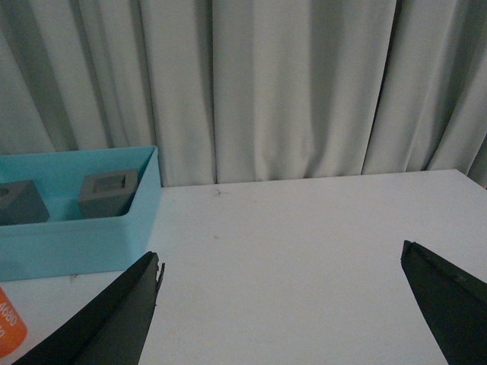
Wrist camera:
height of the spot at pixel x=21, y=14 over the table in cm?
Its height is 33.3 cm.

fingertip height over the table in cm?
The drop is 26.9 cm.

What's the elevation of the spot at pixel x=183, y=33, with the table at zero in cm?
Its height is 29.9 cm.

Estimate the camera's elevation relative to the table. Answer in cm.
It's 34.0 cm up.

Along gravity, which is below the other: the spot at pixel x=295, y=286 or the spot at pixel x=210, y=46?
The spot at pixel x=295, y=286 is lower.

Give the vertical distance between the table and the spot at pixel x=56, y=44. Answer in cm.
Its height is 29.1 cm.

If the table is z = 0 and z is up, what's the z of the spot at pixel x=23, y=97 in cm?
Its height is 21.0 cm.

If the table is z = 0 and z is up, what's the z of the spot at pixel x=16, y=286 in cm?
Its height is 0.0 cm.

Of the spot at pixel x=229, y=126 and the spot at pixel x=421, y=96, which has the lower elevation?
The spot at pixel x=229, y=126 is lower.

